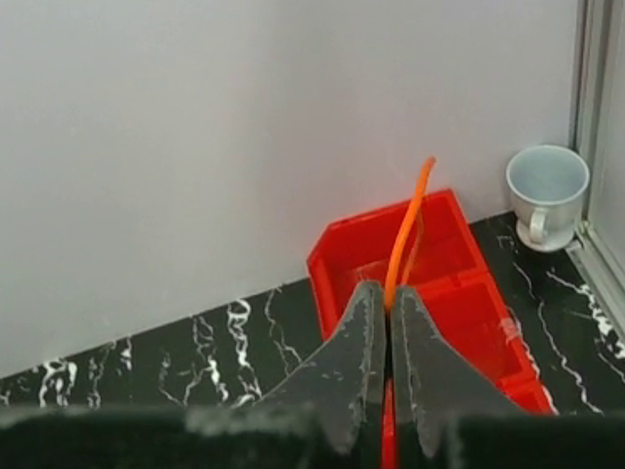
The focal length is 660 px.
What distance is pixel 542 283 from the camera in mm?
698

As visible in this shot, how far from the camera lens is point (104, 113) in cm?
56.6

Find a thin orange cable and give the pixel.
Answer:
[408, 226]

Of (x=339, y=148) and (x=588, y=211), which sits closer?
(x=339, y=148)

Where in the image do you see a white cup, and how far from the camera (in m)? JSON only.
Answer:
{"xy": [547, 195], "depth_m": 0.694}

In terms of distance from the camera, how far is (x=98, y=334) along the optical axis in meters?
0.783

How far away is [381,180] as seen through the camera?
0.693 metres

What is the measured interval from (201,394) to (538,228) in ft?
1.299

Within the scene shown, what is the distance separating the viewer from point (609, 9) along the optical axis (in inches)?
21.80

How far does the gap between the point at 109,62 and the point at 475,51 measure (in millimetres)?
316

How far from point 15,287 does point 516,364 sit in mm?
497

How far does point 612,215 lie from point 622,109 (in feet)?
0.460

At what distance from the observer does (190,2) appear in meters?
0.509

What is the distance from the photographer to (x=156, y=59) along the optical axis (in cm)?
53.9

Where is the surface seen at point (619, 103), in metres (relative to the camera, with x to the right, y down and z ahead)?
(0.297, -0.128, 0.603)

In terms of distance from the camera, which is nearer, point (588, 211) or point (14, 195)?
point (14, 195)

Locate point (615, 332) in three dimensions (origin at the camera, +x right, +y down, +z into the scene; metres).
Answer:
(0.309, 0.101, 0.641)

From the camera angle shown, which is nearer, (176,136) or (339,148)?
(176,136)

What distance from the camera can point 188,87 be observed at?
1.854 feet
